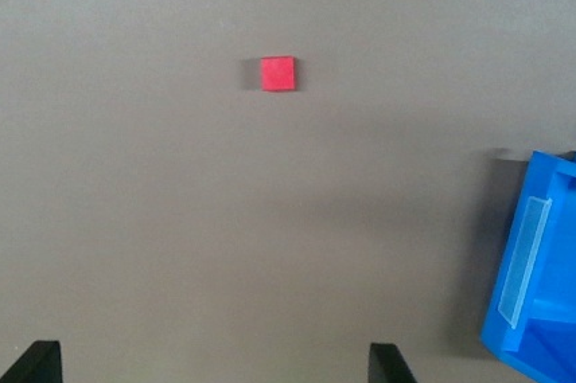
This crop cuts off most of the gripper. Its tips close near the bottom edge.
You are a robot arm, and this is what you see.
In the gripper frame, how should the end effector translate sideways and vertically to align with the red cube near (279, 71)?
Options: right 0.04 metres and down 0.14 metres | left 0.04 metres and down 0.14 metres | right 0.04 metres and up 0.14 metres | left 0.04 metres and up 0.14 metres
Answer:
right 0.04 metres and up 0.14 metres
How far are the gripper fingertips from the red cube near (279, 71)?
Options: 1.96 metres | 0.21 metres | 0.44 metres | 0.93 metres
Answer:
0.44 metres
